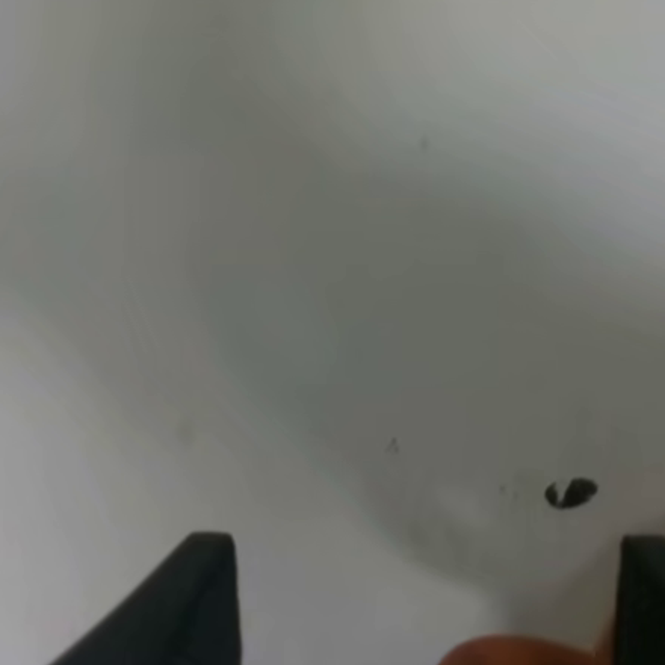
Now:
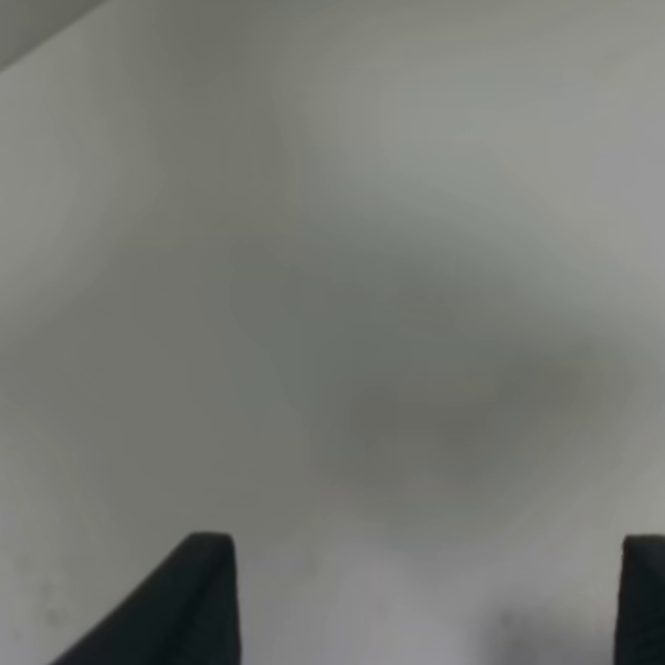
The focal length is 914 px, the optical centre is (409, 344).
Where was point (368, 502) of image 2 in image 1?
[226, 360]
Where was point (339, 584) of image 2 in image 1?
[212, 447]
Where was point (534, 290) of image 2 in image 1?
[362, 94]
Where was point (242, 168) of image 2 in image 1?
[26, 23]
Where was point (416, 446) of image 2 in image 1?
[265, 293]
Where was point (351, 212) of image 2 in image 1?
[149, 47]
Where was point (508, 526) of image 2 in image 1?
[374, 359]
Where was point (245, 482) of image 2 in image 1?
[100, 362]
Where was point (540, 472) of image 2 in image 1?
[399, 295]
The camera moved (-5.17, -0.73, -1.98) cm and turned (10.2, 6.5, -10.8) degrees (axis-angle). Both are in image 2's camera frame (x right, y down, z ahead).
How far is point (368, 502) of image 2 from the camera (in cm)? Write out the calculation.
Match in image 1: (226, 360)
Lens distortion: small
With the camera's turn undone = (226, 360) rotated by (-10.2, -6.5, 10.8) degrees = (96, 481)
Parallax in x = 96 - 368 = -272 px
Pixels from centre = 96 - 409 = -313 px
Depth = (focal length * move right - pixels from centre * move ahead) / parallax = (914 * (-5.17) - (-313) * (-1.98)) / (-272) = (-4725.38 - 619.74) / (-272) = -5345.12 / (-272) = 19.7 cm
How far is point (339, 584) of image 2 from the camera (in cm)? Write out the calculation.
Match in image 1: (212, 447)
Lens distortion: small
With the camera's turn undone = (212, 447) rotated by (-10.2, -6.5, 10.8) degrees = (59, 570)
Parallax in x = 59 - 339 = -280 px
Pixels from centre = 59 - 409 = -350 px
Depth = (focal length * move right - pixels from centre * move ahead) / parallax = (914 * (-5.17) - (-350) * (-1.98)) / (-280) = (-4725.38 - 693) / (-280) = -5418.38 / (-280) = 19.4 cm
